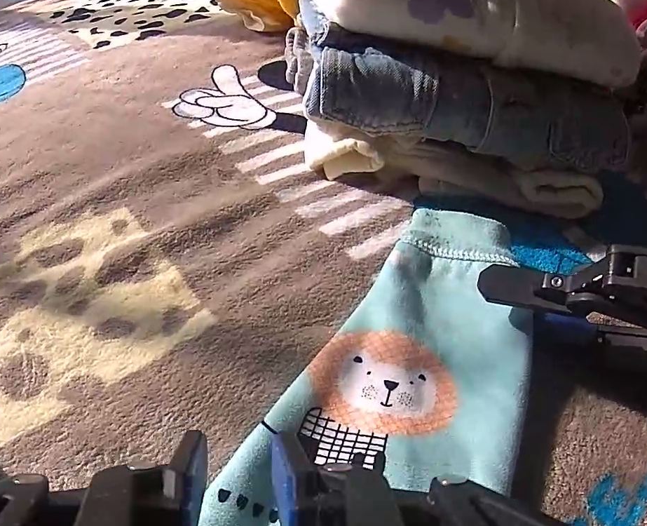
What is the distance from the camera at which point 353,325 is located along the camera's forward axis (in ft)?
0.80

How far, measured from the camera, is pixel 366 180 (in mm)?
345

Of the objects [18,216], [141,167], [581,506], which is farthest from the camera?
[141,167]

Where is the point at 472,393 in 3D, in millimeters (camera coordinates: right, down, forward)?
(67, 55, 219)

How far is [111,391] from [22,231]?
0.14 meters

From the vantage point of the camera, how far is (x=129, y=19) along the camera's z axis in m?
0.58

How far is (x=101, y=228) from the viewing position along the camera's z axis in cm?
29.0

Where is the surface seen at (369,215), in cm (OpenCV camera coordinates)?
(2.8, -2.9, 31.4)

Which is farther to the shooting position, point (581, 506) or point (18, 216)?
point (18, 216)

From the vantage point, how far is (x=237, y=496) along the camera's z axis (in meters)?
0.17

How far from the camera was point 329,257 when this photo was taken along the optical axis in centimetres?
28.5

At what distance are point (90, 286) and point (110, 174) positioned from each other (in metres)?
0.10

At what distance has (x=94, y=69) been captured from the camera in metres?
0.46

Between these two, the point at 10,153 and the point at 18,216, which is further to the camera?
the point at 10,153

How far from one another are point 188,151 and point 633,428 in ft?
1.06

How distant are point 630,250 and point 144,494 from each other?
19.7 centimetres

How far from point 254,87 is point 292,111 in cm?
5.3

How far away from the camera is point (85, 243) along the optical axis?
0.923 feet

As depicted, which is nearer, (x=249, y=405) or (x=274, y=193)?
(x=249, y=405)

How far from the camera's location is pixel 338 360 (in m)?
0.23

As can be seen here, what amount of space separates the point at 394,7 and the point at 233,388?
222 mm

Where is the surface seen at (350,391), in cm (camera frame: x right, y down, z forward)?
(1.2, 5.4, 21.5)

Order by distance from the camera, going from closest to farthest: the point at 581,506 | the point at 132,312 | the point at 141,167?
1. the point at 581,506
2. the point at 132,312
3. the point at 141,167
